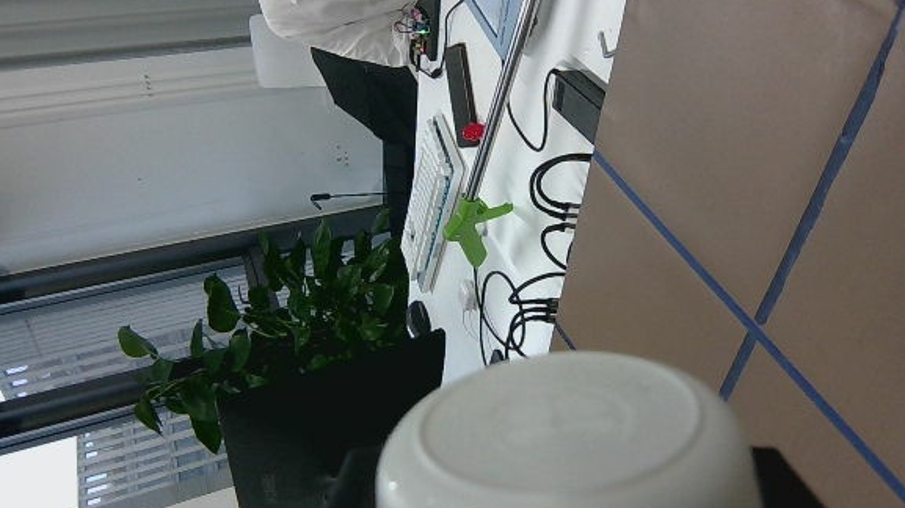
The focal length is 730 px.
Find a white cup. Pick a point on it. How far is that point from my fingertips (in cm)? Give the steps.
Where the fingertips would meet: pixel (558, 477), depth ≈ 16.0 cm
White cup: pixel (584, 472), depth ≈ 12.6 cm
Ahead = object depth - fingertip depth = 12.6 - 16.0 = -3.4 cm
Right of the fingertips ≈ 0.2 cm
Down from the fingertips ≈ -1.3 cm
Total distance = sqrt(ahead^2 + right^2 + down^2) = sqrt((-3.4)^2 + 0.2^2 + (-1.3)^2) = 3.6 cm
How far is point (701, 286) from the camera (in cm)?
58.8
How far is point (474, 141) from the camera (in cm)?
114.2
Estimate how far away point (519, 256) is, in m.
1.082
